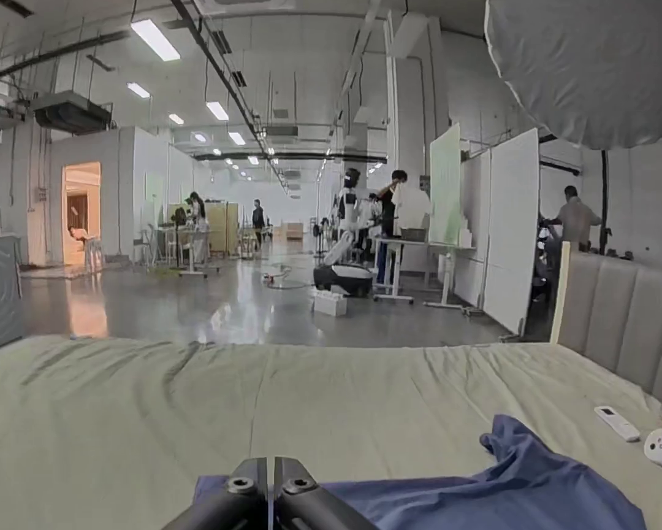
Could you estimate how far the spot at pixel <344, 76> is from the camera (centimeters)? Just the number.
706

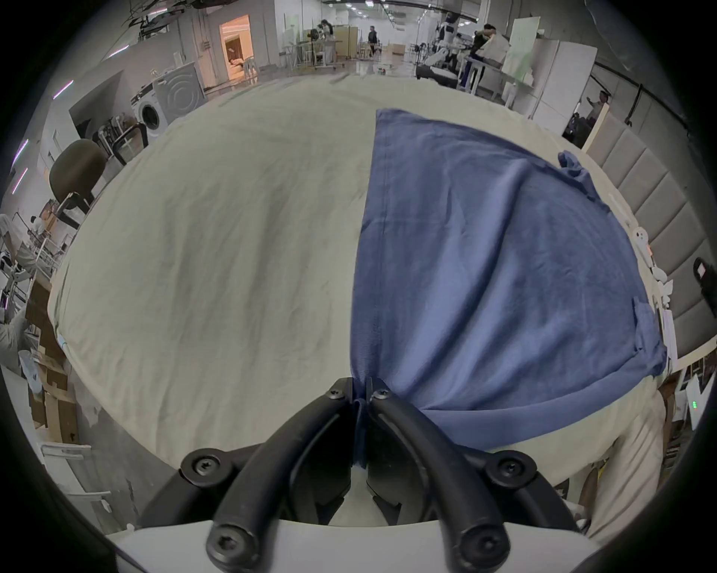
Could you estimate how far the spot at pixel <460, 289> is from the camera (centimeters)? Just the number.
15

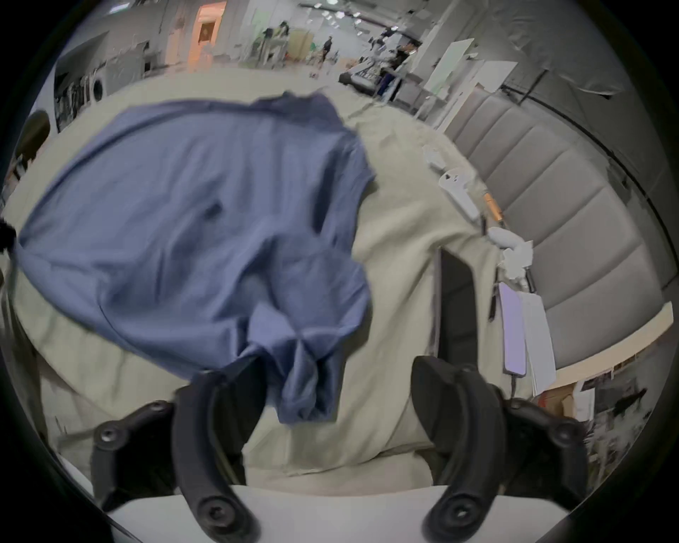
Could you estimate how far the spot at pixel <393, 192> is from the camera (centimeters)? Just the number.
29

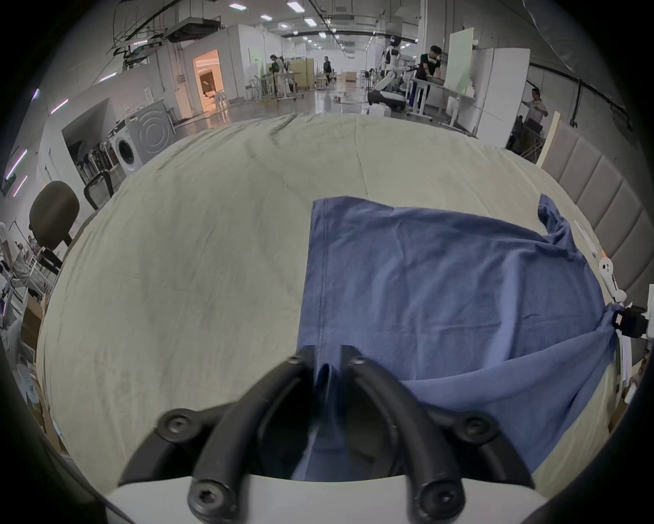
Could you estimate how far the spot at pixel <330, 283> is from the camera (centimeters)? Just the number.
17

